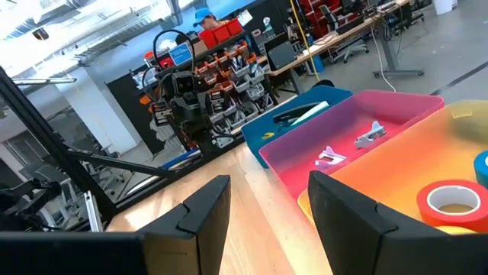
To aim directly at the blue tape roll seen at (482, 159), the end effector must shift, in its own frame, down.
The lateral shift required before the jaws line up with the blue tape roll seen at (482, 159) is 25 centimeters right.
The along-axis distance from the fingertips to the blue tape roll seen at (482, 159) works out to 15 centimeters.
